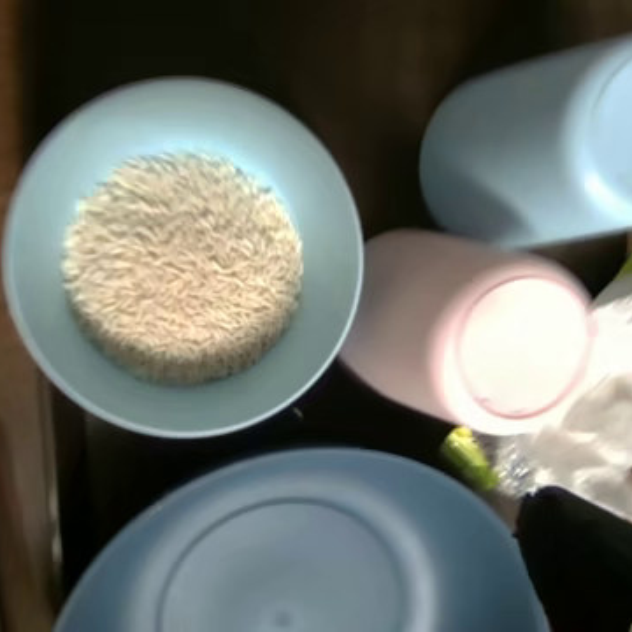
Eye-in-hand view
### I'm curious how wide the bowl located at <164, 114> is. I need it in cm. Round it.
12 cm

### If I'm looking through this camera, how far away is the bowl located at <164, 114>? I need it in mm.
201 mm

